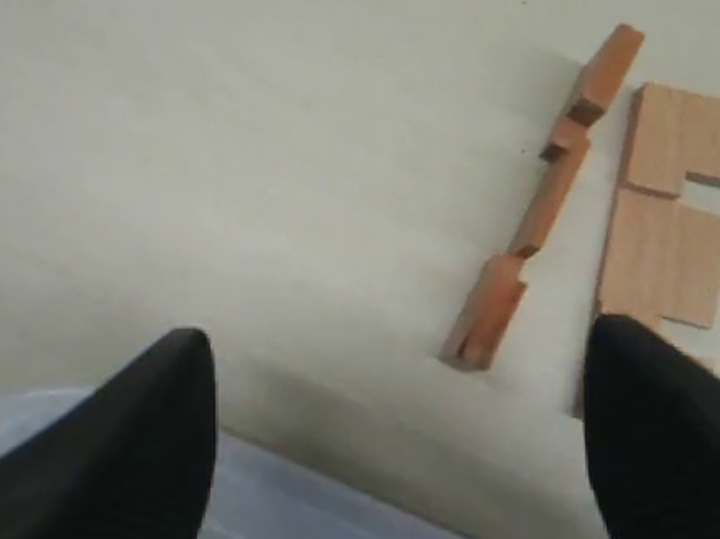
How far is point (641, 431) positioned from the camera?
10.0cm

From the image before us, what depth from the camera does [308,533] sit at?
166 mm

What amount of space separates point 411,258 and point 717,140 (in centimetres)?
7.2

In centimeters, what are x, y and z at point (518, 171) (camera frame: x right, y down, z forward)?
(3.5, -2.2, 17.9)

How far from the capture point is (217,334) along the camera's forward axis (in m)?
0.172

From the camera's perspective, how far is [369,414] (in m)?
0.171

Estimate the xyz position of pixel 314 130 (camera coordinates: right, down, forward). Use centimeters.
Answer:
(-1.0, -3.1, 17.9)

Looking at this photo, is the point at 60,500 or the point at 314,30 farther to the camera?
the point at 314,30

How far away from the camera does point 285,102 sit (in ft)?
0.591

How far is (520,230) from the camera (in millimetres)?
176

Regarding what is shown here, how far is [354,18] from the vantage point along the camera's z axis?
18.3 centimetres

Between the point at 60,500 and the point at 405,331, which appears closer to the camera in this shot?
the point at 60,500

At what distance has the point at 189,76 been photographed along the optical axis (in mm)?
180

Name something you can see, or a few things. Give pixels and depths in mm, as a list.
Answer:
- edge-standing stick [536,201]: 175 mm
- flat stick [676,217]: 175 mm

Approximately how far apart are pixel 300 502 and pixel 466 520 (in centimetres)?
3.4

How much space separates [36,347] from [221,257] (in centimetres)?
4.1

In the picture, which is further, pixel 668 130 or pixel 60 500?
pixel 668 130
